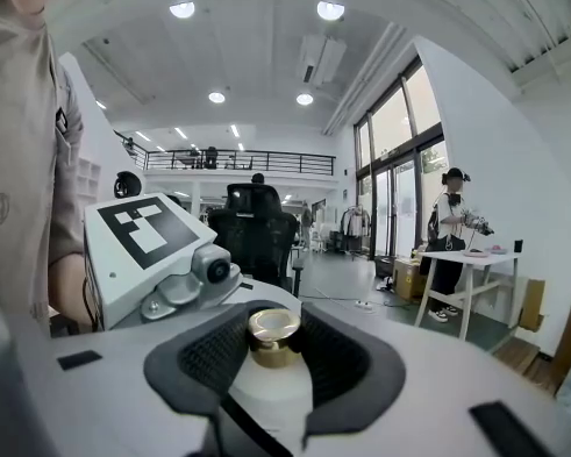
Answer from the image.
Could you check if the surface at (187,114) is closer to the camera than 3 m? No.
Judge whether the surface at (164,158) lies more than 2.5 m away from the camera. Yes.
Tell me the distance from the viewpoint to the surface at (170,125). 5.39 m.
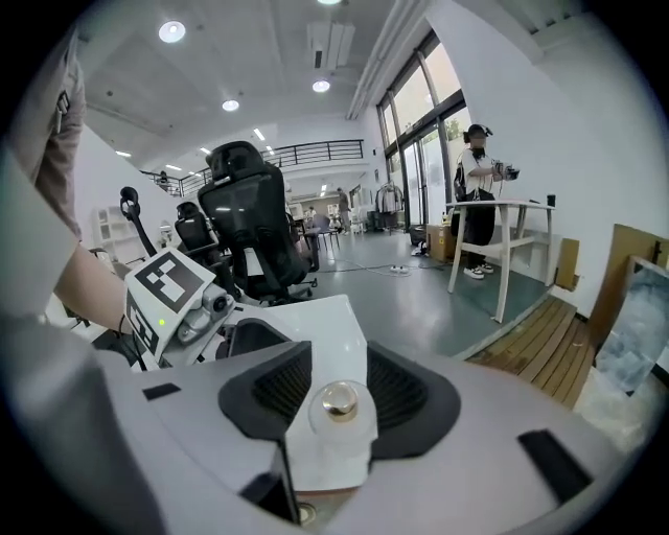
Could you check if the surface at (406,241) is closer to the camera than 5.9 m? Yes.
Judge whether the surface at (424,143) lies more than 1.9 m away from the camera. Yes.
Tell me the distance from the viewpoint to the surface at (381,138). 4.00 m.
